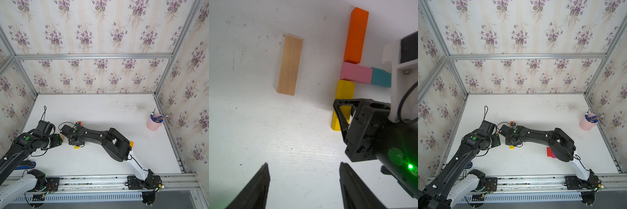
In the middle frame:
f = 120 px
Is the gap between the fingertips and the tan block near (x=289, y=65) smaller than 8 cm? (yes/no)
No.
